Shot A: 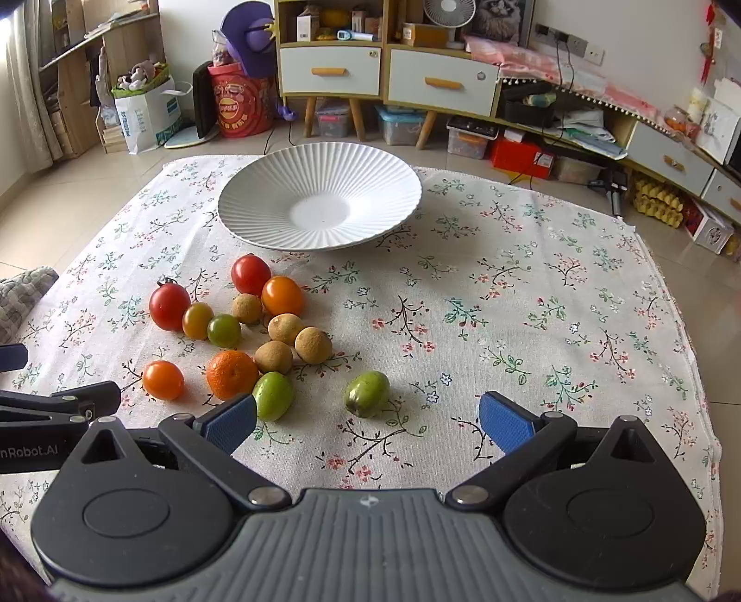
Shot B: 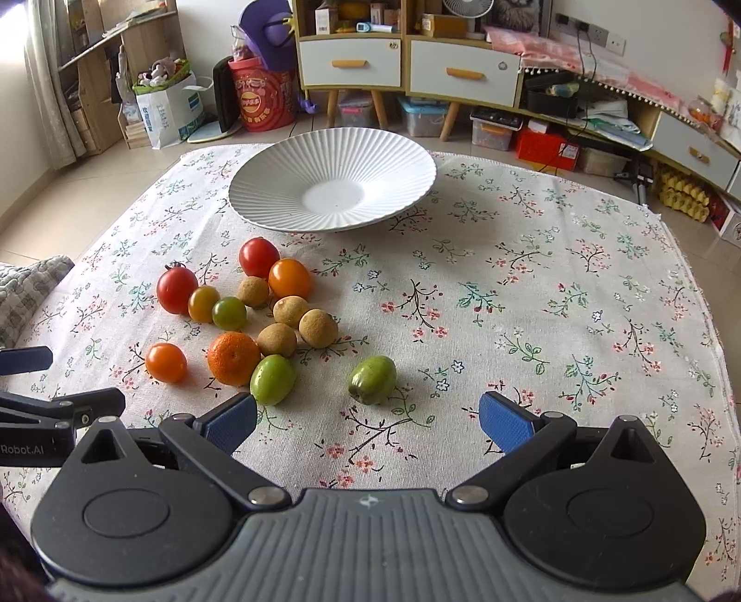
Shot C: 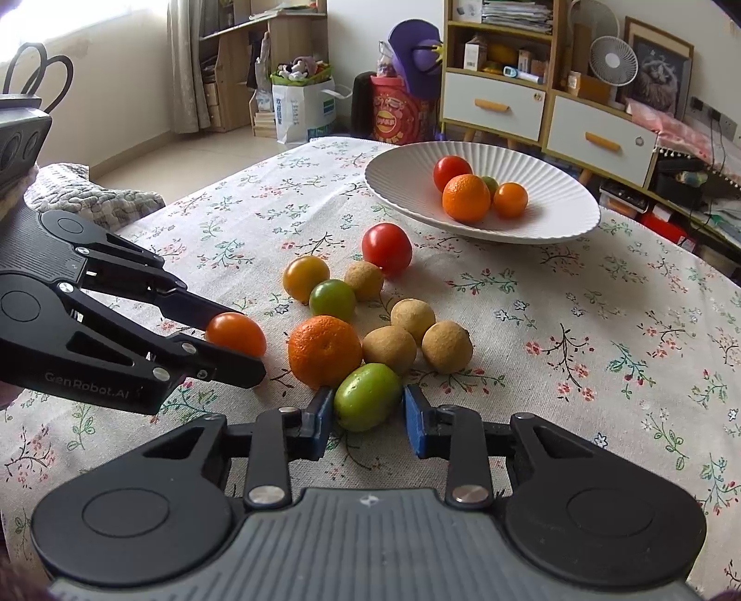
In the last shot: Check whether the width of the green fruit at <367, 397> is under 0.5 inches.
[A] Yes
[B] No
[B]
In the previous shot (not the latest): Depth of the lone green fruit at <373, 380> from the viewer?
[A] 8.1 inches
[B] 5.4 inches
[A]
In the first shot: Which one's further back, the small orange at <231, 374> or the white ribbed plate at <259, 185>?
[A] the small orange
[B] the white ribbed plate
[B]
